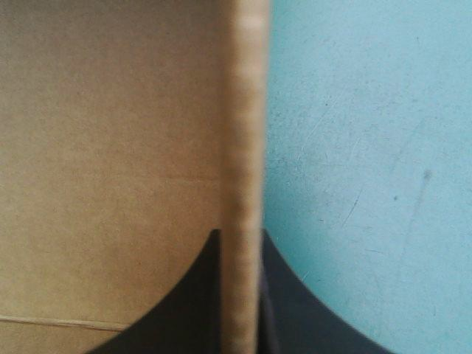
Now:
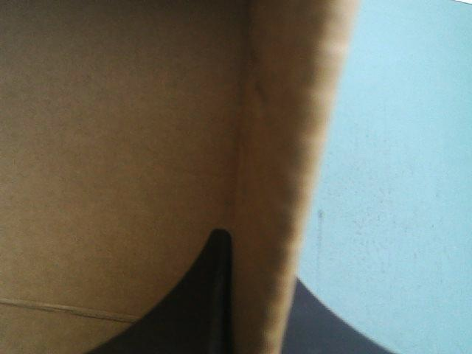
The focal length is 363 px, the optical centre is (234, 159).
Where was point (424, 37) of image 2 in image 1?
out of view
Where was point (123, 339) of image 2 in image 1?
on the gripper
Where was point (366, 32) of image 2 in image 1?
out of view
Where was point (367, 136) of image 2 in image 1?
out of view
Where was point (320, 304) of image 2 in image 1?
on the gripper
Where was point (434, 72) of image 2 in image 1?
out of view
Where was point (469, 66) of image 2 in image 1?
out of view
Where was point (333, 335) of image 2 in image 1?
on the gripper
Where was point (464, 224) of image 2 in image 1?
out of view
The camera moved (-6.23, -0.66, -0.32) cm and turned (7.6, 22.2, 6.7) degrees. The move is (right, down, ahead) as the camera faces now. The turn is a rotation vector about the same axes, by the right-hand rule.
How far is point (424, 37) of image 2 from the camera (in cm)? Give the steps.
Match in image 1: out of view, so can't triangulate
Depth by eye ≈ 51.5 cm
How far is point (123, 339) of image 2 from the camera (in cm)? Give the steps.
Match in image 1: it moves with the camera, so can't triangulate
Depth by eye ≈ 6.2 cm
